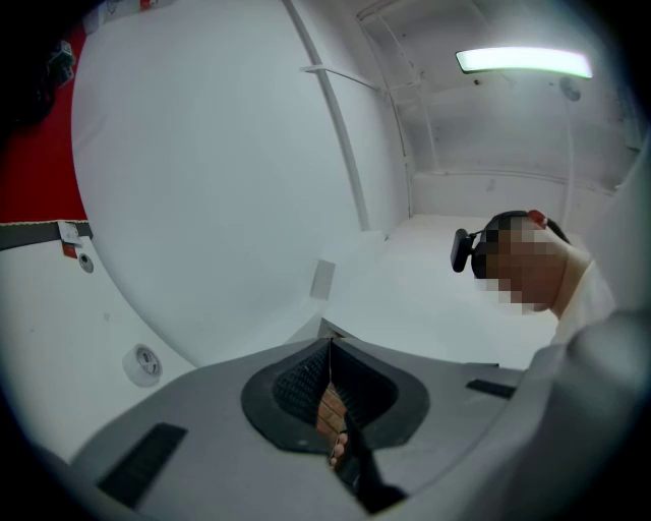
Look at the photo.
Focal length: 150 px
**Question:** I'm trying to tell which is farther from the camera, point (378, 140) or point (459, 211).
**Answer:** Point (459, 211)

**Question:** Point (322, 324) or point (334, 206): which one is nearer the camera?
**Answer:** Point (322, 324)

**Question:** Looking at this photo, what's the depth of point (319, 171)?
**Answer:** 0.887 m

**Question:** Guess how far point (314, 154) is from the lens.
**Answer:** 0.838 m

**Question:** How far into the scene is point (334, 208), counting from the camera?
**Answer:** 1.009 m

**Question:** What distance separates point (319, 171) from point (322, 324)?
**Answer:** 0.942 m

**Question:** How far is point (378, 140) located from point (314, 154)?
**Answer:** 0.782 m

